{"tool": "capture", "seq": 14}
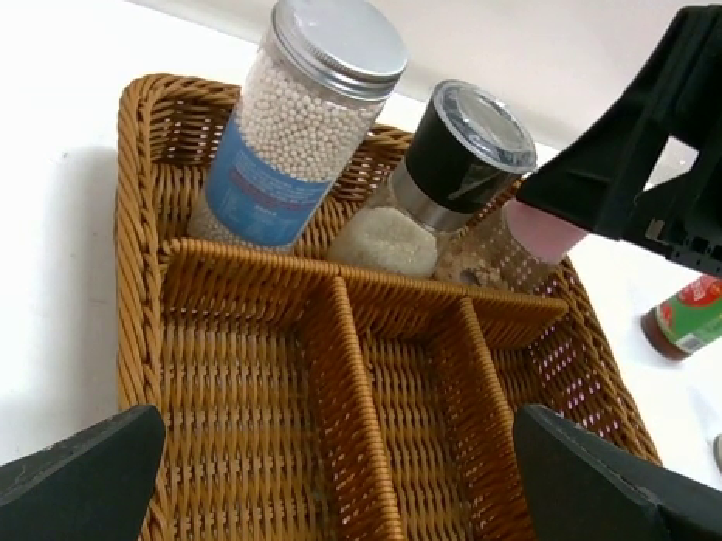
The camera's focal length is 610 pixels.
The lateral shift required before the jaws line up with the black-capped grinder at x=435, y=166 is 45mm right.
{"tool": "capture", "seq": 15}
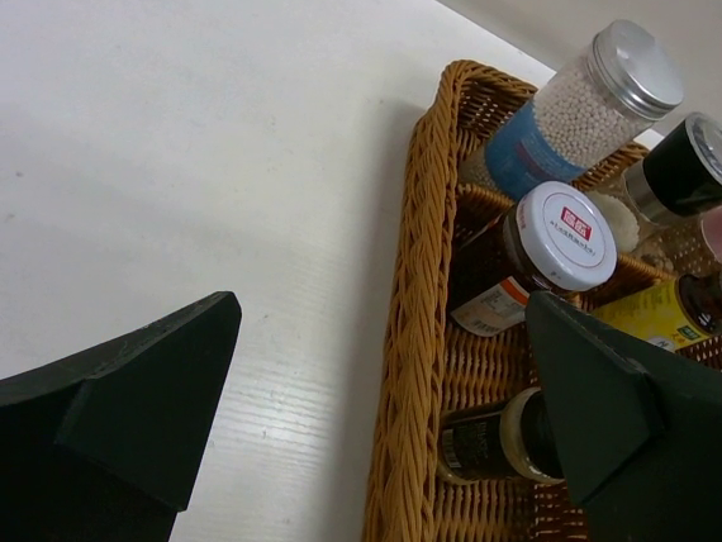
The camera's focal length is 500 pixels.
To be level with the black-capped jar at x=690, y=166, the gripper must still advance 143mm.
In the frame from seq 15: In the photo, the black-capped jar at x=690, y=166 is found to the right of the gripper.
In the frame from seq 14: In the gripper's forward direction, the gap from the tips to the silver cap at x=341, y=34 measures 169mm.
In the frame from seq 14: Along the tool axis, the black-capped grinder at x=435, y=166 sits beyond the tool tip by 177mm.
